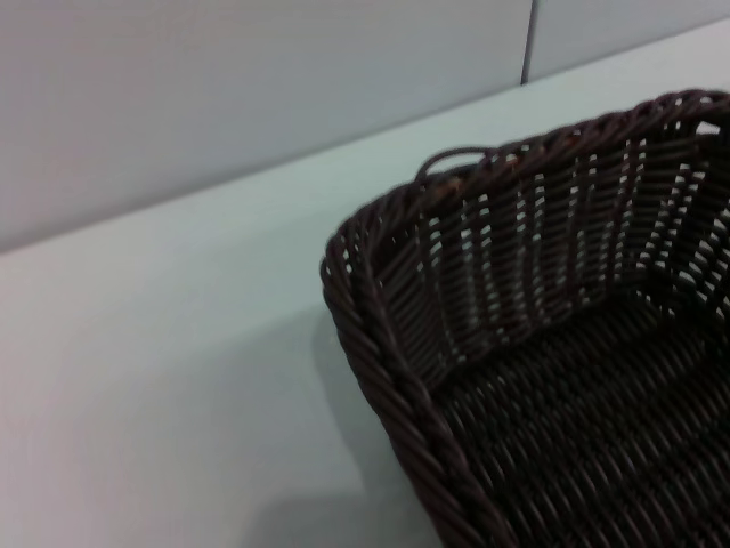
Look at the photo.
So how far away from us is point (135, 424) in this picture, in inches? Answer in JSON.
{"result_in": 13.9}

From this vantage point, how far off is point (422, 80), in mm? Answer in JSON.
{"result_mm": 453}

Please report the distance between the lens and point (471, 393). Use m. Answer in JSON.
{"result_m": 0.350}

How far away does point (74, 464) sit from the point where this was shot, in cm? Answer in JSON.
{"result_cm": 34.0}

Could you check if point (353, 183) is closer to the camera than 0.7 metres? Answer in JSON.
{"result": true}

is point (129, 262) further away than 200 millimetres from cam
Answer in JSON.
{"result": true}

